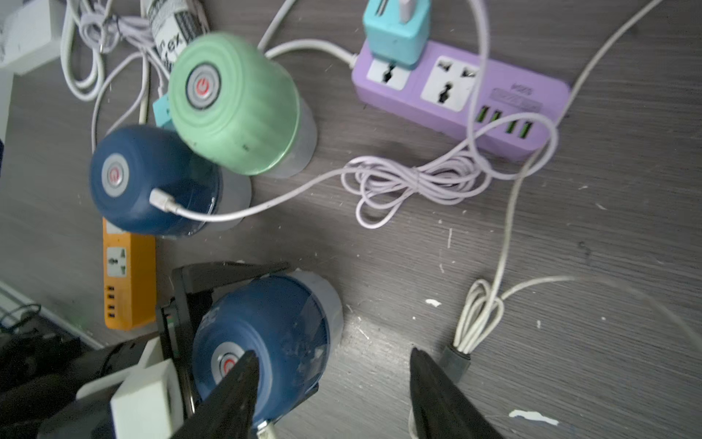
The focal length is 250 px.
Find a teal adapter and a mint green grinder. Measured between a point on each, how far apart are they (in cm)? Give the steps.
Teal adapter: pixel (396, 20), depth ≈ 16.1 cm
Mint green grinder: pixel (240, 112), depth ≈ 15.5 cm
Gap in the image plane ≈ 11.6 cm
Depth gap = 16.1 - 15.5 = 0.6 cm
Total distance = √(gap in the image plane² + depth gap²) = √(11.6² + 0.6²) = 11.6 cm
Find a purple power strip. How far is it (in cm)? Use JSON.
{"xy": [517, 90], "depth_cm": 17.9}
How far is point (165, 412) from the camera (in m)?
0.117
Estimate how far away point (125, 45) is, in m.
0.336
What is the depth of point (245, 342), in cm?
14.7
